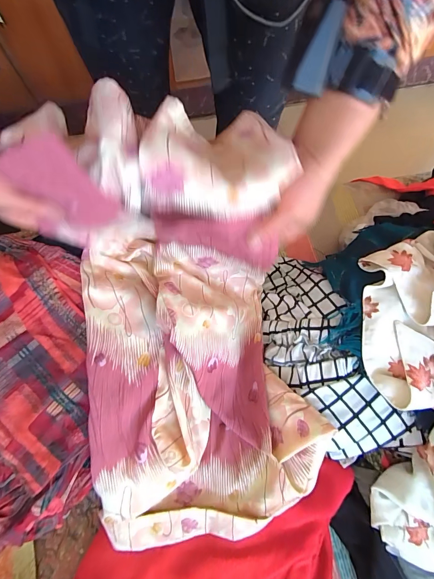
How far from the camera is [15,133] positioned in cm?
28.2

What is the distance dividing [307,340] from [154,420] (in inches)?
8.07

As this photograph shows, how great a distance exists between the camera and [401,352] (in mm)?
364

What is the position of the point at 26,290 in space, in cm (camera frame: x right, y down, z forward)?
(-22.5, -0.1, 38.0)

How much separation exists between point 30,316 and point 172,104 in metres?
0.283

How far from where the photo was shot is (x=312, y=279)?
45.4 cm

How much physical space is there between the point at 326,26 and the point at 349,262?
265 mm

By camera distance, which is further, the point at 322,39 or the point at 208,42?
the point at 208,42

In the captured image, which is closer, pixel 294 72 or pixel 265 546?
pixel 294 72

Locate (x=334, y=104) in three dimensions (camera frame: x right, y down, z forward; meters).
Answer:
(0.106, -0.167, 0.277)

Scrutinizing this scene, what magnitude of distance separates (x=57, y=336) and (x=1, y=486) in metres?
0.148

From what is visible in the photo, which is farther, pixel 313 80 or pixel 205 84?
pixel 205 84

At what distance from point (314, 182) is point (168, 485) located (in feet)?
1.159

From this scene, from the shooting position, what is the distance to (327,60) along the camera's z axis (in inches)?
10.16

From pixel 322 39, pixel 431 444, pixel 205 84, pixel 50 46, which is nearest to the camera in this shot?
pixel 322 39

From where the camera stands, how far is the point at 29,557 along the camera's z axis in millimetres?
425

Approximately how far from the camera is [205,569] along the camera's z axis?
386 millimetres

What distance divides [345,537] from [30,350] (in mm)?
445

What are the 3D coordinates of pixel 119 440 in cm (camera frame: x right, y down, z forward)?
(-10.5, 16.0, 35.6)

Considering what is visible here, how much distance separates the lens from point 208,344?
0.396 meters

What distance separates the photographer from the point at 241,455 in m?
0.398

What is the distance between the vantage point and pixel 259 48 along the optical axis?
458mm

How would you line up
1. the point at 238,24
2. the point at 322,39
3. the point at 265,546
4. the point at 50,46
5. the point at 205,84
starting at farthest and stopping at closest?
the point at 205,84 → the point at 50,46 → the point at 238,24 → the point at 265,546 → the point at 322,39
